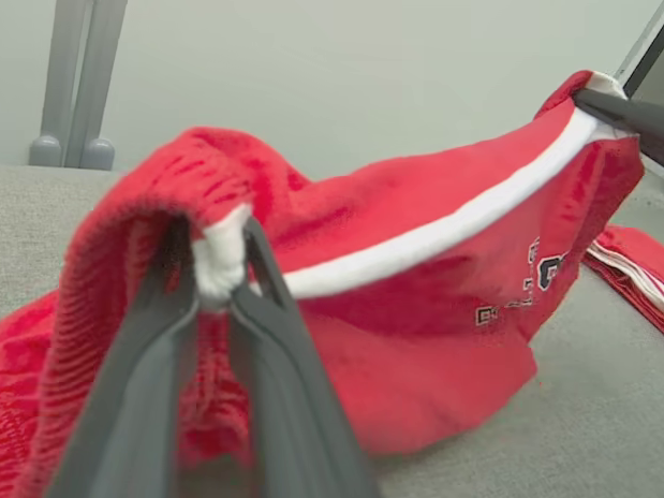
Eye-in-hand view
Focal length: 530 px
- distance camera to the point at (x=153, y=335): 2.7 in
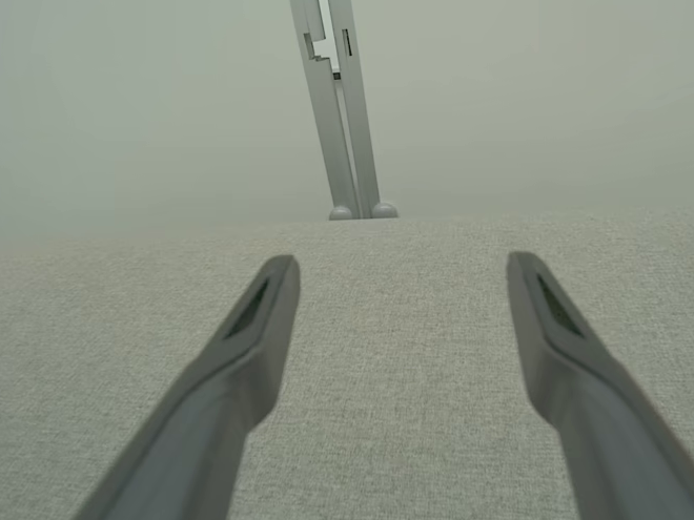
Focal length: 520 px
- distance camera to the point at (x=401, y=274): 15.0 in
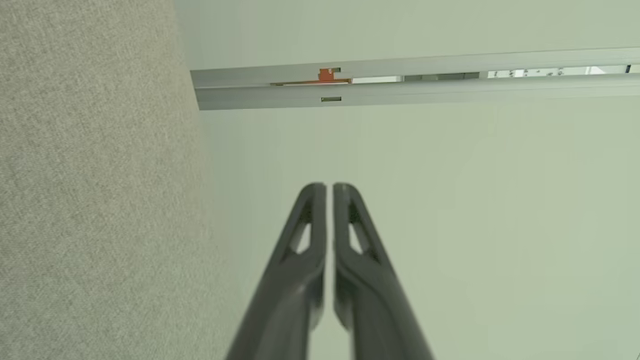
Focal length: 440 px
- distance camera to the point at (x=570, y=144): 30.4 in
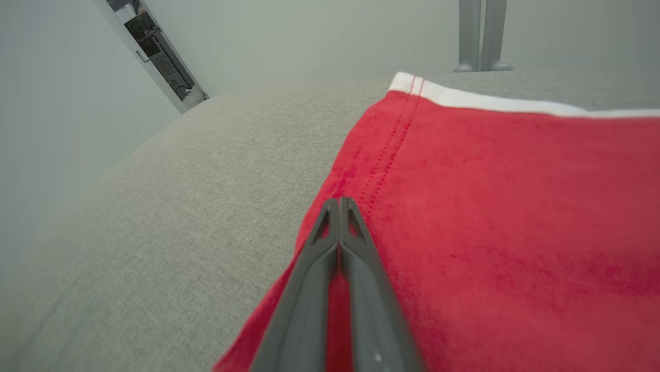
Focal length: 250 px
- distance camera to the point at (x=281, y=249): 6.6 in
